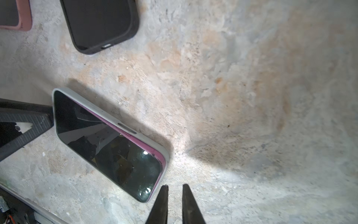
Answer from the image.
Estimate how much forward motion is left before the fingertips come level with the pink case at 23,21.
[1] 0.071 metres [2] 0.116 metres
[2]

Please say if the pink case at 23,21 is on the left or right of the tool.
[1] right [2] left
[2]

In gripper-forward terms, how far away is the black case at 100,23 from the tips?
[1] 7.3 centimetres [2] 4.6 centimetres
[1]

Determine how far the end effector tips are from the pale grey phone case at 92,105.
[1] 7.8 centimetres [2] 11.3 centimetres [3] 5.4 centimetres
[2]

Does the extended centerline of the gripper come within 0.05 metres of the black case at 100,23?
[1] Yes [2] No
[2]

